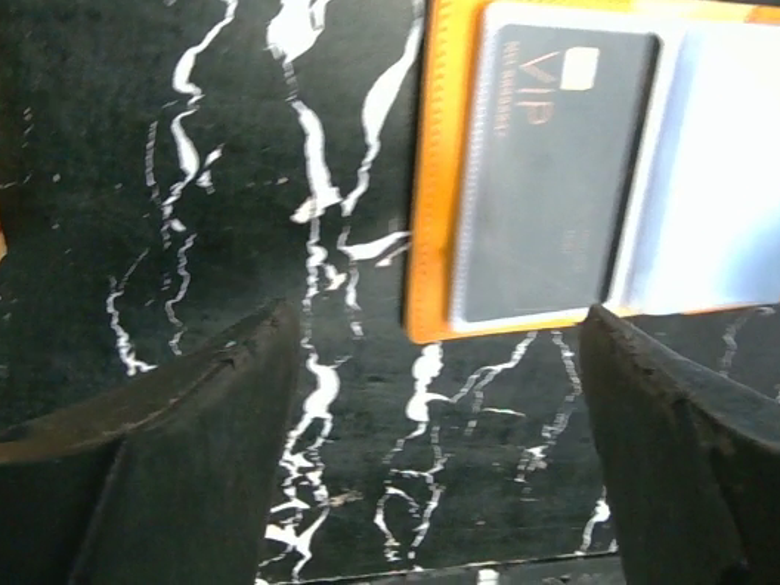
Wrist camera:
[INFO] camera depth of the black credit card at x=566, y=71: 17 centimetres
